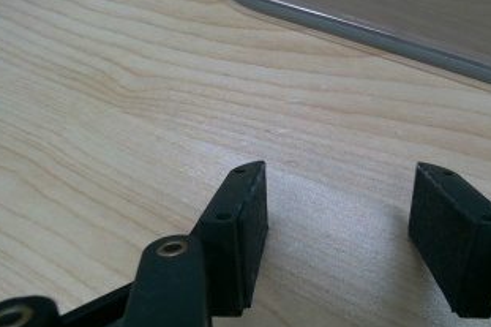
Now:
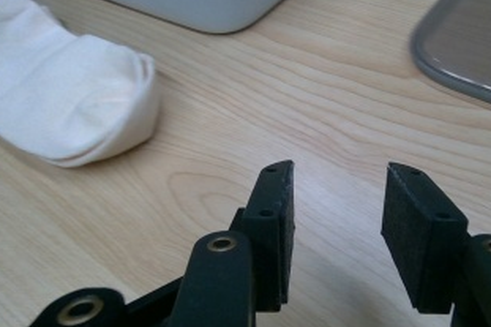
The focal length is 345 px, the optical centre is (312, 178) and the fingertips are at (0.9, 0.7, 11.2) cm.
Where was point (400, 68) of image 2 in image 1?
out of view
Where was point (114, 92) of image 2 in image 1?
out of view
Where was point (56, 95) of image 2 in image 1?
out of view
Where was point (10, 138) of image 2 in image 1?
out of view
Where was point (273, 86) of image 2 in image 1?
[51, 21]
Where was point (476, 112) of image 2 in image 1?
[280, 35]
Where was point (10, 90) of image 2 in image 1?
out of view
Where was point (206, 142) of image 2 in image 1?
out of view
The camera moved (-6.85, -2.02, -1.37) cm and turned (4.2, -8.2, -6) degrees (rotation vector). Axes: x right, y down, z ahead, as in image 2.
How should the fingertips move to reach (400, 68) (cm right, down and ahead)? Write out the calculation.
In image 1: out of view, so can't triangulate
Depth ≈ 19.5 cm
Right of the camera = (x - centre x) * depth / focal length = (400 - 312) * 19.5 / 345 = 5.0 cm
Down from the camera = (y - centre y) * depth / focal length = (68 - 178) * 19.5 / 345 = -6.2 cm
From the fingertips = (right, down, depth) - fingertips = (5.0, -6.2, 19.5) - (0.9, 0.7, 11.2) = (4.1, -6.9, 8.3) cm
Would the fingertips close on that exact spot? no
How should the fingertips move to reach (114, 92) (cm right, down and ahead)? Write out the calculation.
In image 1: out of view, so can't triangulate
Depth ≈ 18.3 cm
Right of the camera = (x - centre x) * depth / focal length = (114 - 312) * 18.3 / 345 = -10.5 cm
Down from the camera = (y - centre y) * depth / focal length = (92 - 178) * 18.3 / 345 = -4.6 cm
From the fingertips = (right, down, depth) - fingertips = (-10.5, -4.6, 18.3) - (0.9, 0.7, 11.2) = (-11.4, -5.3, 7.1) cm
Would the fingertips close on that exact spot? no
